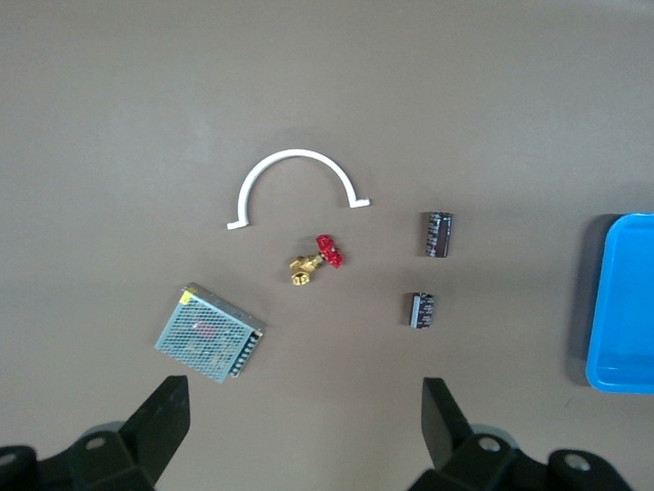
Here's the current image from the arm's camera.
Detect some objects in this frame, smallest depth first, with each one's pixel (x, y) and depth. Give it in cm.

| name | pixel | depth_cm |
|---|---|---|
| black capacitor | [439, 225] | 54.0 |
| brass valve | [301, 268] | 55.1 |
| black capacitor | [422, 309] | 56.1 |
| metal power supply | [204, 332] | 56.9 |
| blue plastic tray | [620, 359] | 59.9 |

